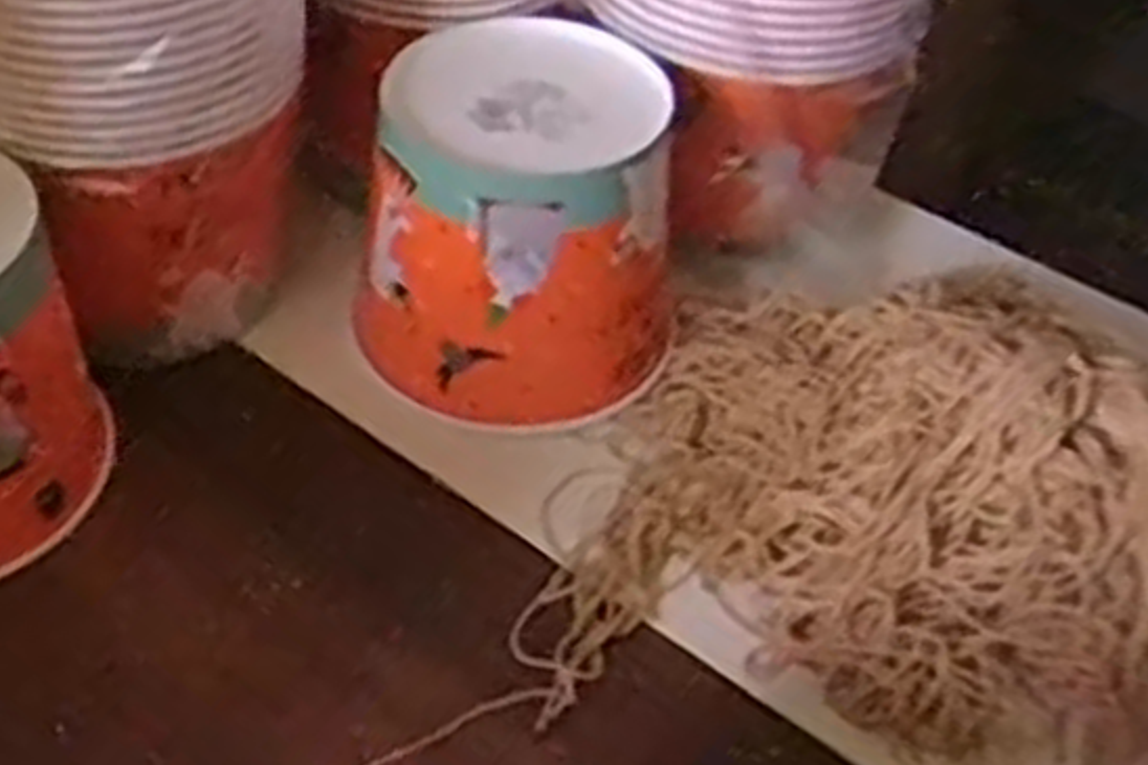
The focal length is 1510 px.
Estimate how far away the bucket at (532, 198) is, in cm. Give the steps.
Endpoints: (514, 15), (514, 429)
Real size ≈ 19.6 cm
Size in pixels = 429 - 15 = 414 px
Distance = focal length * real size / size in pixels = 1510 * 19.6 / 414 = 71.5 cm
